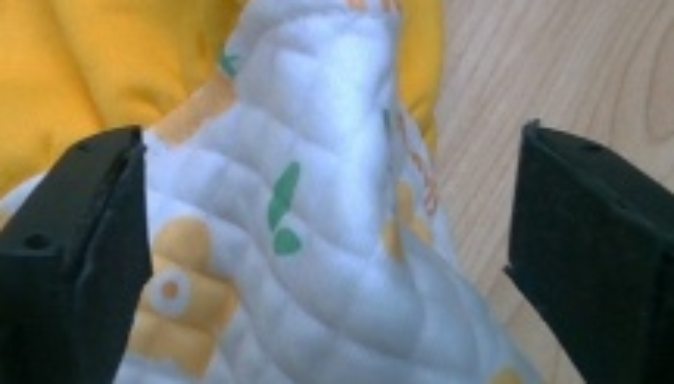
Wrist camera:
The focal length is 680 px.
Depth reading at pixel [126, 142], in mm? Approximately 93mm.
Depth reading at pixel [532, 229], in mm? Approximately 101mm.
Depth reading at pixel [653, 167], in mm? Approximately 198mm.
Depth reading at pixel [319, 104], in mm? Approximately 103mm.
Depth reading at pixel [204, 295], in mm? Approximately 128mm.
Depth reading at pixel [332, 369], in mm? Approximately 100mm.
